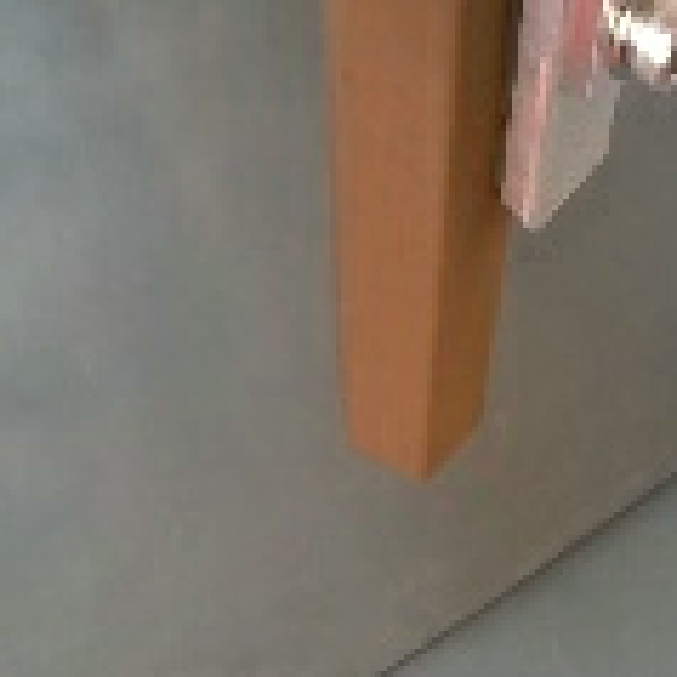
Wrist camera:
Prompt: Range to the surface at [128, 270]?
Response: 0.279m

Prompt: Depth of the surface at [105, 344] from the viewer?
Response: 0.281m

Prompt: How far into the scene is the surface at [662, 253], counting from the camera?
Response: 0.323m

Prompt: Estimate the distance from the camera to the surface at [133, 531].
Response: 0.293m

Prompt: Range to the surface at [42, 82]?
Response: 0.264m

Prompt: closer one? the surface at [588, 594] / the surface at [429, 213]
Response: the surface at [429, 213]

